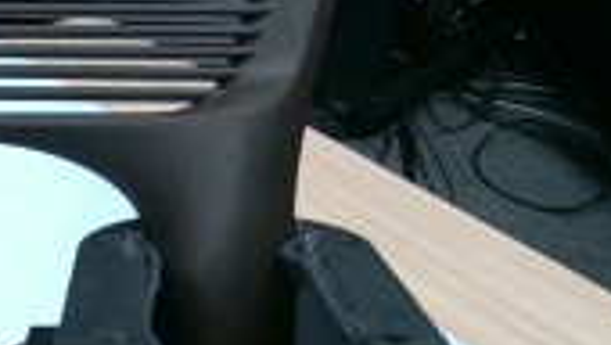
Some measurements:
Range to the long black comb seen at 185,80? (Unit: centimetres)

Depth: 9.7 centimetres.

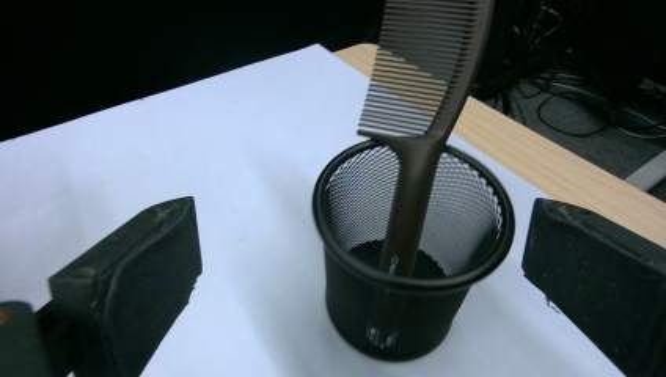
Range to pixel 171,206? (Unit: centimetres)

Depth: 8.1 centimetres.

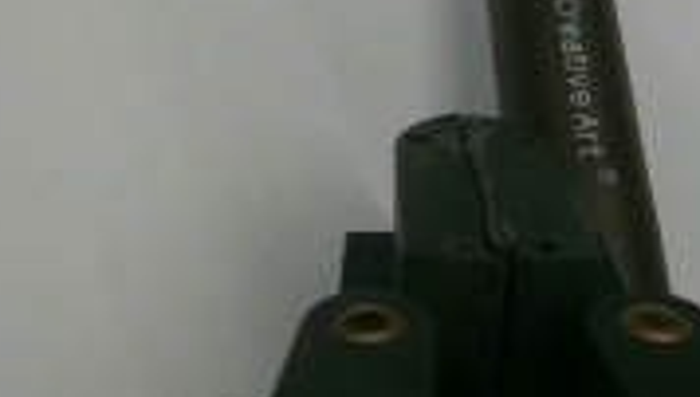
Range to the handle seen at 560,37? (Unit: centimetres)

Depth: 10.3 centimetres.

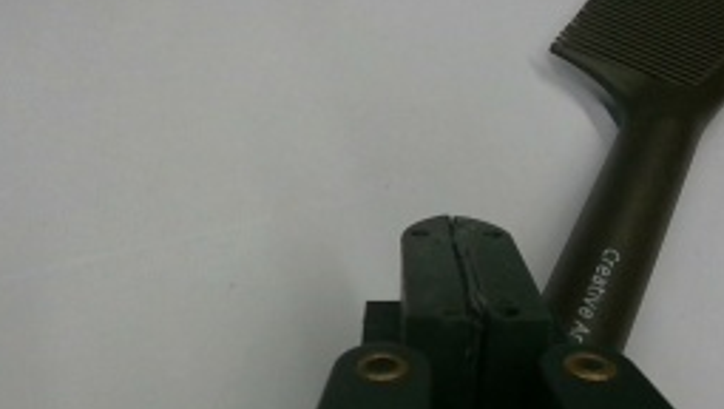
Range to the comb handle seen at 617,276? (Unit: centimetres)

Depth: 12.1 centimetres.

